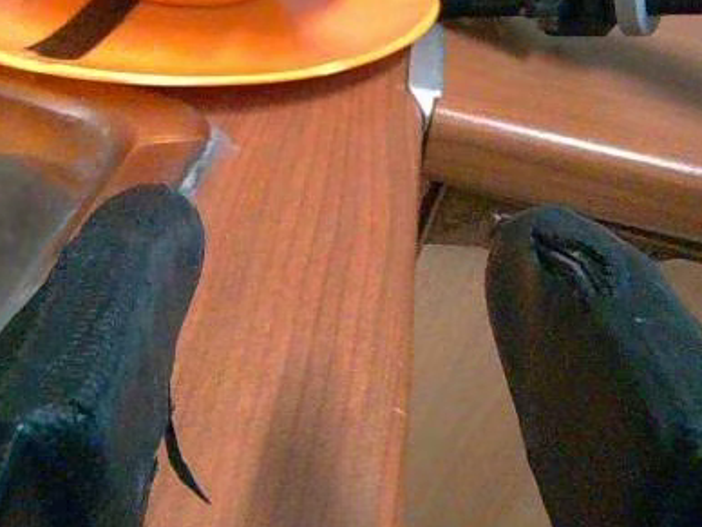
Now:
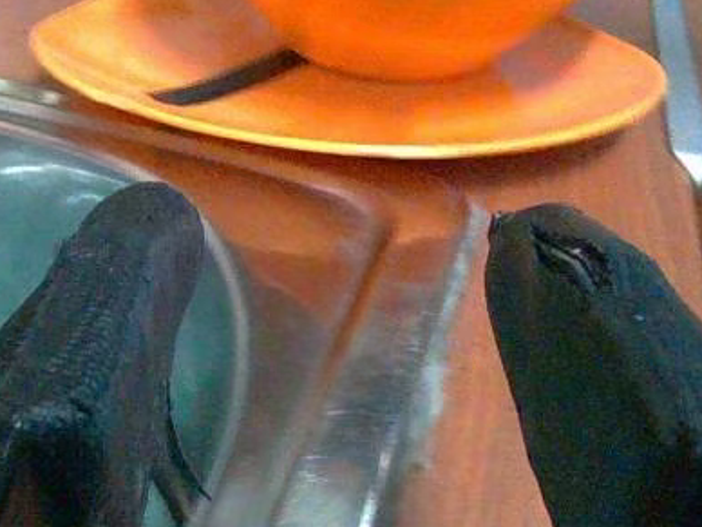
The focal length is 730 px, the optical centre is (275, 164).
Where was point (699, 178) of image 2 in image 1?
[427, 111]
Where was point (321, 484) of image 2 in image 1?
hidden
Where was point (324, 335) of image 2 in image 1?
[41, 247]
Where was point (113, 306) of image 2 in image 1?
on the gripper
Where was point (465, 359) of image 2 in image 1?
hidden
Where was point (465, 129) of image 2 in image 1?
[216, 59]
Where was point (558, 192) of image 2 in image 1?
[297, 120]
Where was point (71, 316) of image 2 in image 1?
on the gripper
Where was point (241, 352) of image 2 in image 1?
out of view
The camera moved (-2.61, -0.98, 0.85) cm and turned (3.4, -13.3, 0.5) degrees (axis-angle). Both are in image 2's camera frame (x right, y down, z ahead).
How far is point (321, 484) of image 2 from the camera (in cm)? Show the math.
Same point in image 1: hidden, so can't triangulate
Estimated depth ≈ 13.7 cm
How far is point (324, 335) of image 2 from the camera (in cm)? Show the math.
Same point in image 1: (41, 247)
Lens distortion: small
With the camera's turn undone = (41, 247) rotated by (-3.4, 13.3, -0.5) degrees = (218, 288)
Disparity in x = 218 − 324 = -106 px
Pixels from centre = 218 − 275 = -57 px
Depth = (focal length × move right − pixels from centre × move ahead) ÷ disparity = (730 × (-2.61) − (-57) × 0.85) ÷ (-106) = (-1905.3 − (-48.45)) ÷ (-106) = -1856.85 ÷ (-106) = 17.5 cm
